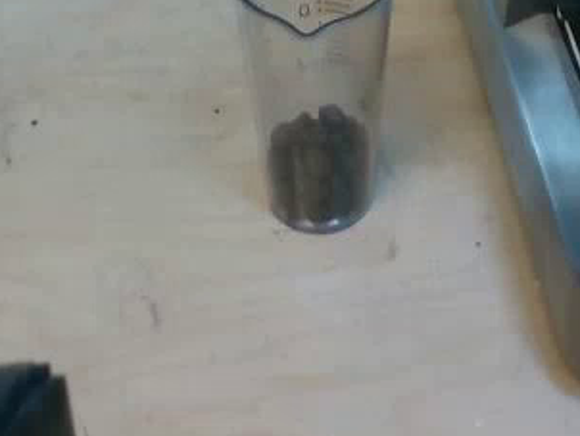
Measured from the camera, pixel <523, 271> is 41.8 cm away.
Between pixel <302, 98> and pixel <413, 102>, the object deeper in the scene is pixel <413, 102>.
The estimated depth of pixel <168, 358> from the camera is 40.1 cm.
